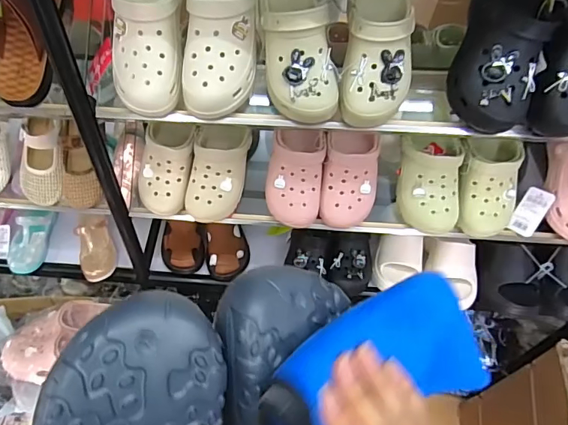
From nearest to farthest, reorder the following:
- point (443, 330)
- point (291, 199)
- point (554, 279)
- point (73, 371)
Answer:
point (73, 371)
point (443, 330)
point (291, 199)
point (554, 279)

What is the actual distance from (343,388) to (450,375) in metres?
0.09

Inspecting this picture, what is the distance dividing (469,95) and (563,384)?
818 mm

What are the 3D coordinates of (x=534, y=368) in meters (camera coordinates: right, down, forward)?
(0.642, 0.410, 1.215)

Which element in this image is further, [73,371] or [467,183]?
[467,183]

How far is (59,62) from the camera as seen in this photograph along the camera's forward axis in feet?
1.93

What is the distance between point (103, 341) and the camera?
212 millimetres

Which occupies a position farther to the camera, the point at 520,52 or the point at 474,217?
the point at 474,217

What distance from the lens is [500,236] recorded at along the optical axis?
913 mm

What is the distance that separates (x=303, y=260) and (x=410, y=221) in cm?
26.0

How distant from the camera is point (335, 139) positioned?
0.86 metres

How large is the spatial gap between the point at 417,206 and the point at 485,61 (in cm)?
29.7

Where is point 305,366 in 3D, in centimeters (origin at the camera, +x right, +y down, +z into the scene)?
(1.1, 8.6, 24.1)

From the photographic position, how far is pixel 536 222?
900mm

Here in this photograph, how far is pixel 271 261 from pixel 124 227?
0.41m

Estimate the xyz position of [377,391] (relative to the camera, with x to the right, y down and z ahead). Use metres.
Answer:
(0.052, 0.104, 0.256)

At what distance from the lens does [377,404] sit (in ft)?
0.84

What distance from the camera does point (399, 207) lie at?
892 millimetres

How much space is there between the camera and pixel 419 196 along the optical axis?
0.86 m

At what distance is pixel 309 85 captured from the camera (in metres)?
0.63

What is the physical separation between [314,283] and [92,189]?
0.71 metres

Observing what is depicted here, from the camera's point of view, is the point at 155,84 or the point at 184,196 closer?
the point at 155,84

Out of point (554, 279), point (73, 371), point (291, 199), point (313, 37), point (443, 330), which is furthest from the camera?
point (554, 279)
